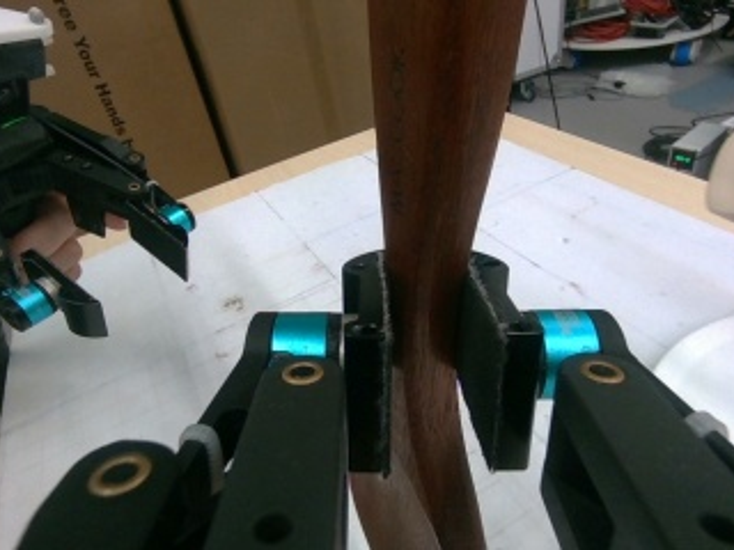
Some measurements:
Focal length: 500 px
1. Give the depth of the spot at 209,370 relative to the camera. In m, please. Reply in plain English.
The spot at 209,370 lies at roughly 0.338m from the camera.
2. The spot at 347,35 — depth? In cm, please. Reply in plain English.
From where the picture was taken, the spot at 347,35 is about 180.6cm away.
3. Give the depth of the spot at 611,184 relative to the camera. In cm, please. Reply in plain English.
Along the camera's viewing axis, the spot at 611,184 is 44.0cm out.
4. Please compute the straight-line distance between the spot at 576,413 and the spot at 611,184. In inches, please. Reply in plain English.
The spot at 611,184 lies at a distance from the spot at 576,413 of about 17.1in.
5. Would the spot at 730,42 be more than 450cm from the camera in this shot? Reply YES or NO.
NO
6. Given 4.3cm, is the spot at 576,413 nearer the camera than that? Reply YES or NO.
NO
